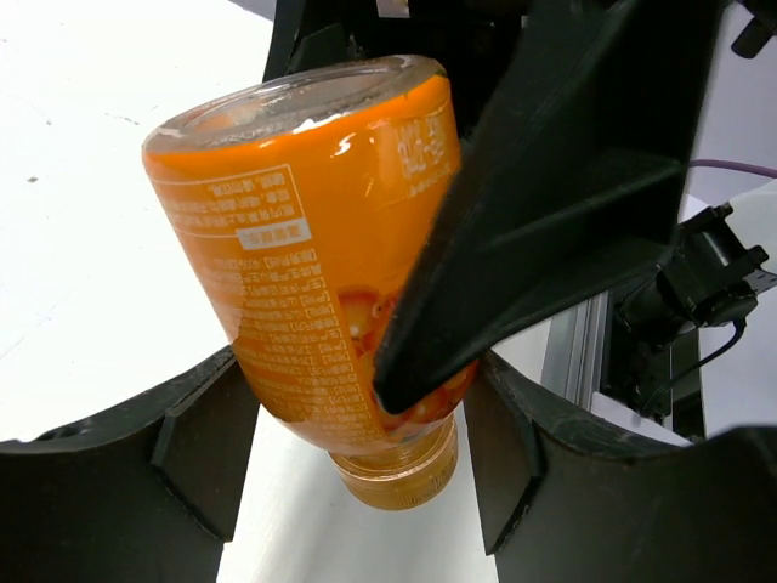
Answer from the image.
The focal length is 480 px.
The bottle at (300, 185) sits 80 millimetres from the gripper's fingertips.
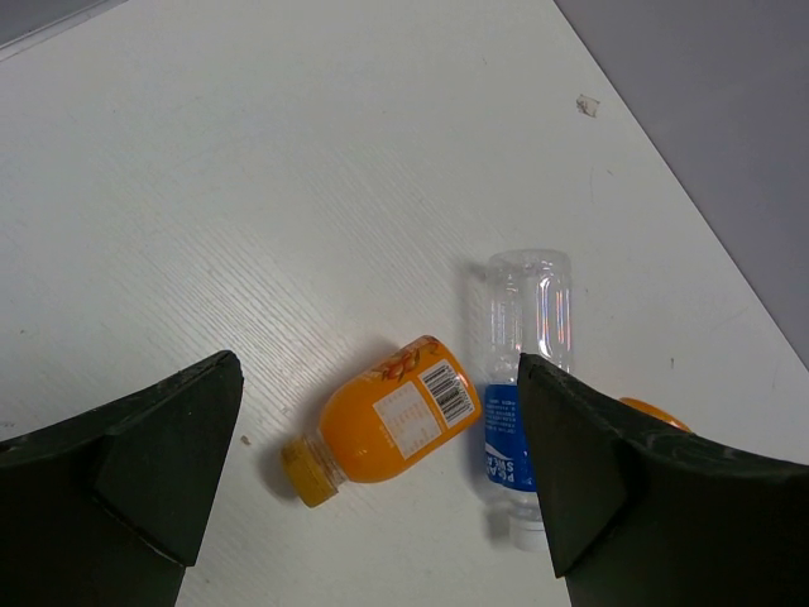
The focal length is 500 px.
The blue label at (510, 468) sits 219 millimetres from the gripper's fingertips.
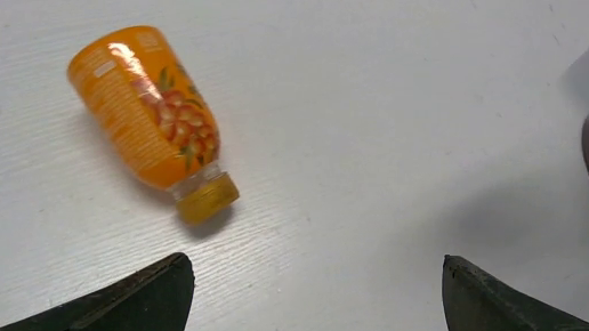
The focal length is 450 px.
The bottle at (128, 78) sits 175 millimetres from the gripper's fingertips.
